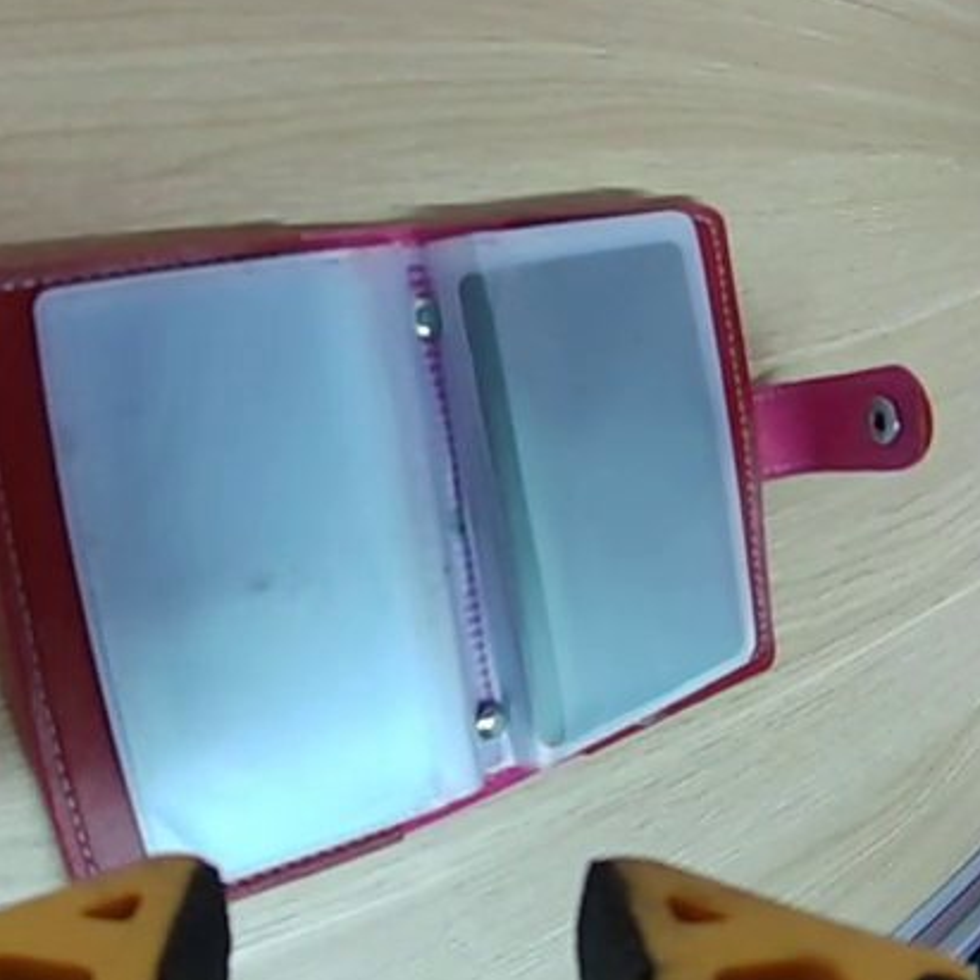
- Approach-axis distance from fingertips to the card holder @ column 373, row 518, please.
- about 7.6 centimetres
